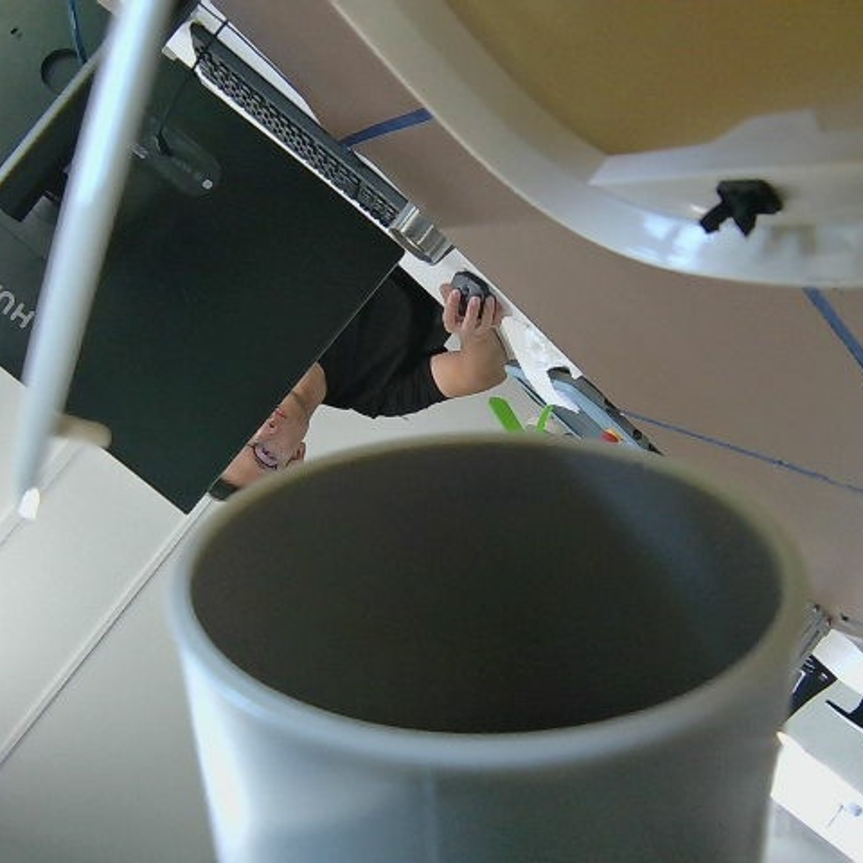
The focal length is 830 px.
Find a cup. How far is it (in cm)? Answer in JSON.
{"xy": [475, 648], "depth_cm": 15.3}
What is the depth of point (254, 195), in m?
0.769
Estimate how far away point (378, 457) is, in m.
0.145
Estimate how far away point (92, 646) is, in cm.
268.1
